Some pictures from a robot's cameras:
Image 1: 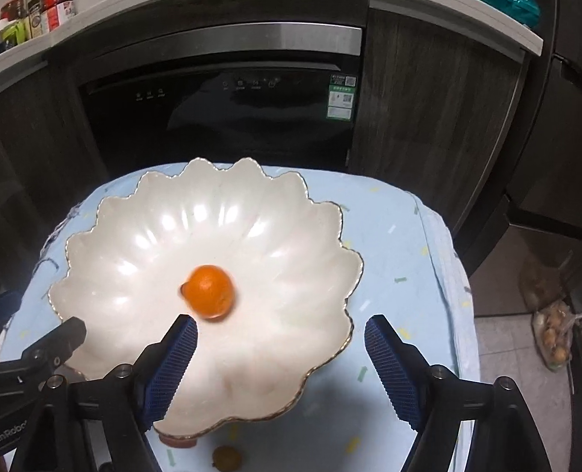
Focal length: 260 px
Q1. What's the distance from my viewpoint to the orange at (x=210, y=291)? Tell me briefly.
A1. 195 millimeters, roughly.

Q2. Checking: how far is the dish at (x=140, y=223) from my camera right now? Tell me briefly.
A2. The camera is 272 millimeters from the dish at (x=140, y=223).

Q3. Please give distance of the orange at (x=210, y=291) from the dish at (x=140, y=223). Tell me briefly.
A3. That's roughly 148 millimeters.

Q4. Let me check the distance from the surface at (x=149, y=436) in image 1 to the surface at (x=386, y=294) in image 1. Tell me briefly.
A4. It comes to 264 millimeters.

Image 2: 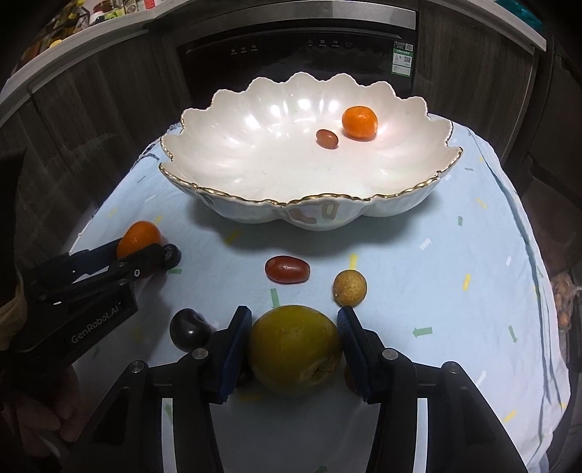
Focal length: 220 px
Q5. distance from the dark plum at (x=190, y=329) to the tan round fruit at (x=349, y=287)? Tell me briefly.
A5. approx 99 millimeters

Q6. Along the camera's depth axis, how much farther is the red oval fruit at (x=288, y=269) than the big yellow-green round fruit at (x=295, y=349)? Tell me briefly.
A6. 62 millimeters more distance.

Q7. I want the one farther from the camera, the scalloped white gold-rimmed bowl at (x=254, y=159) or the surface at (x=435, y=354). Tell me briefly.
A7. I'd go with the scalloped white gold-rimmed bowl at (x=254, y=159).

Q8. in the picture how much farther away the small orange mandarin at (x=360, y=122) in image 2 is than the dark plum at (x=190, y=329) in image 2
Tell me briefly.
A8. Around 100 millimeters deeper.

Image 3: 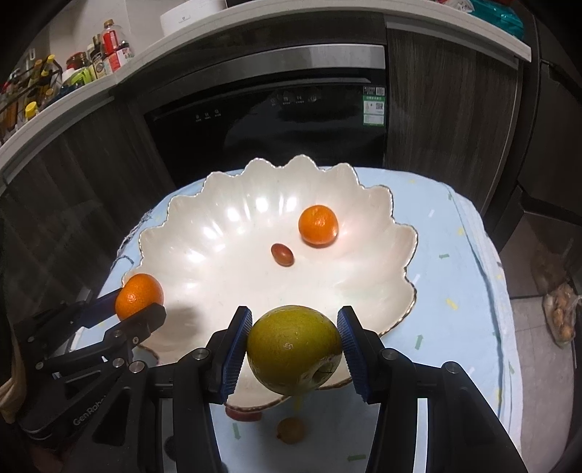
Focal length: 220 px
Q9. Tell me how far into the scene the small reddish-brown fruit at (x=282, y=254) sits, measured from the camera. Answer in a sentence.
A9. The camera is 236 millimeters from the small reddish-brown fruit at (x=282, y=254).

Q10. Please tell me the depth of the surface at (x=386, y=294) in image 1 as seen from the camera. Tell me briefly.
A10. That's 250 millimeters.

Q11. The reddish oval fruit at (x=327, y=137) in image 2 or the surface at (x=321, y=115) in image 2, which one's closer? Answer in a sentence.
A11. The reddish oval fruit at (x=327, y=137) in image 2 is closer to the camera.

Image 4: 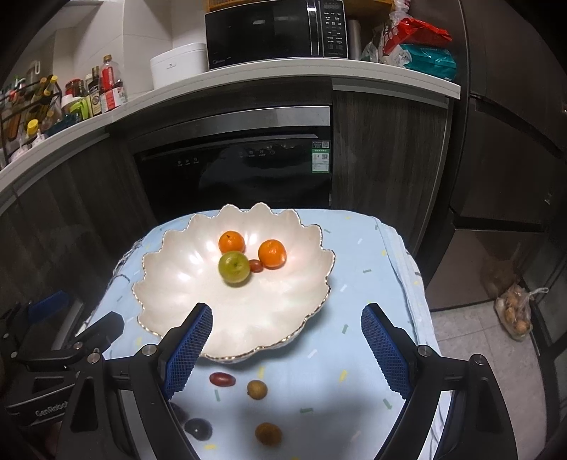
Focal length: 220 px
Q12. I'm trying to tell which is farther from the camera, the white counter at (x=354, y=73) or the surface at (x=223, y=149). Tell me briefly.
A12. It would be the surface at (x=223, y=149).

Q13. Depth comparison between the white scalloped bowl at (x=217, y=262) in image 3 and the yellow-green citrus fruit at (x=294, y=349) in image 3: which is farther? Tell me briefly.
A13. It would be the white scalloped bowl.

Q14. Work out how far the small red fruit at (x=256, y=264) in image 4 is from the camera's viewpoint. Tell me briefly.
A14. Approximately 335 millimeters.

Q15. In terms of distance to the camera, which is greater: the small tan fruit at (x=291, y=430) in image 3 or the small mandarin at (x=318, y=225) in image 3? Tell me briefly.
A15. It would be the small mandarin.

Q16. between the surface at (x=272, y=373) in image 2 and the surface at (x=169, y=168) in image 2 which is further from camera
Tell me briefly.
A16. The surface at (x=169, y=168) in image 2, I'd say.

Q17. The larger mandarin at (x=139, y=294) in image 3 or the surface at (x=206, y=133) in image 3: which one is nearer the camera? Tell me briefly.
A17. Closer: the larger mandarin at (x=139, y=294) in image 3

